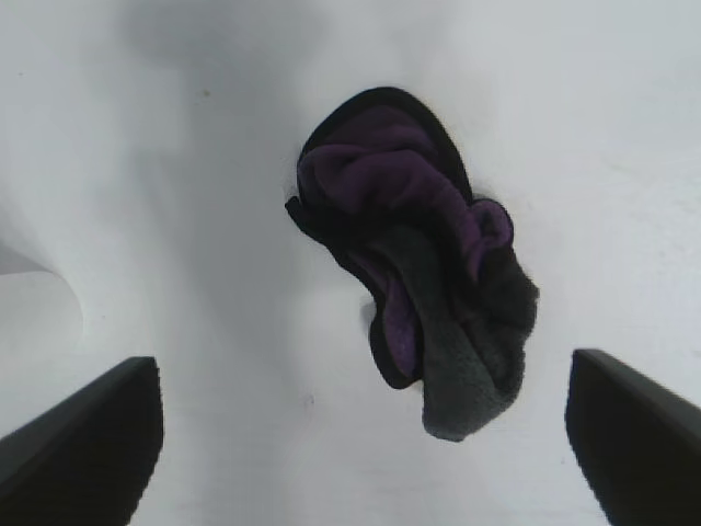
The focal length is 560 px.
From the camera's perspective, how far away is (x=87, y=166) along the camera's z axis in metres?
0.306

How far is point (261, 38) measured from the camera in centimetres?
26.6

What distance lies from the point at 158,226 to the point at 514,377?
0.193 metres

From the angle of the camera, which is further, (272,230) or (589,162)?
(272,230)

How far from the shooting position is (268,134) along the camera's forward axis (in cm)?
27.1

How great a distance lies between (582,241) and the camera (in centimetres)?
23.4

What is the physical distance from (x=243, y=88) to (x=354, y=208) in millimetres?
86

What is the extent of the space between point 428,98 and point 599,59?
0.068 metres

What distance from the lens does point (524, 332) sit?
0.746 feet

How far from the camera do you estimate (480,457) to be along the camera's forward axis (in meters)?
0.261

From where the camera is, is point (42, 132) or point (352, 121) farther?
point (42, 132)

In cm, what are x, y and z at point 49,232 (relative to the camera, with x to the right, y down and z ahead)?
(-17.2, -1.0, 32.0)

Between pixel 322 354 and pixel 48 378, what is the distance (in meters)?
0.175

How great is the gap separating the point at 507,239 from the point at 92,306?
230mm

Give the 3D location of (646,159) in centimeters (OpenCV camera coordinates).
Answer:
(11.5, -3.6, 22.3)

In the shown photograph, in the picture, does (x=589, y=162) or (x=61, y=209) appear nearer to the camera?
(x=589, y=162)

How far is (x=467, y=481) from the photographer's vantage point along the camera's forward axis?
0.866ft

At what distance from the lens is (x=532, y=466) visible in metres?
0.254

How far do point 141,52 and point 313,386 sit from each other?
7.47 inches

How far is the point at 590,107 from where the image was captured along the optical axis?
0.226 meters

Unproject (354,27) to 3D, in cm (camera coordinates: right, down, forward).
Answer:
(0.0, -9.9, 25.2)
